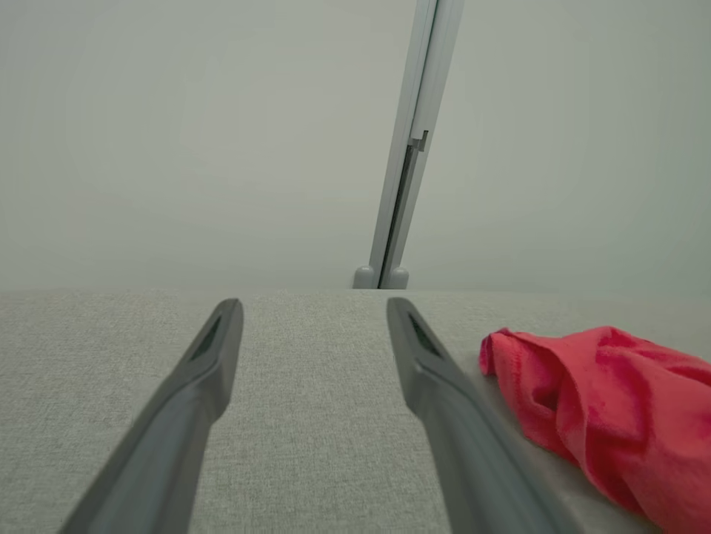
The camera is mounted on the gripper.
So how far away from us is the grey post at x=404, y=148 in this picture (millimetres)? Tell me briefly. It's about 669 millimeters away.
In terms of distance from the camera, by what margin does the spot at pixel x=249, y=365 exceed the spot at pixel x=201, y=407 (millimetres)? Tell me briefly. Roughly 192 millimeters.
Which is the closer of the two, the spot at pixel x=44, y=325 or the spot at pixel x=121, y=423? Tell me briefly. The spot at pixel x=121, y=423 is closest.
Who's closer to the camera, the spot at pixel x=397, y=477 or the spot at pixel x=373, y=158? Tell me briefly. It's the spot at pixel x=397, y=477.
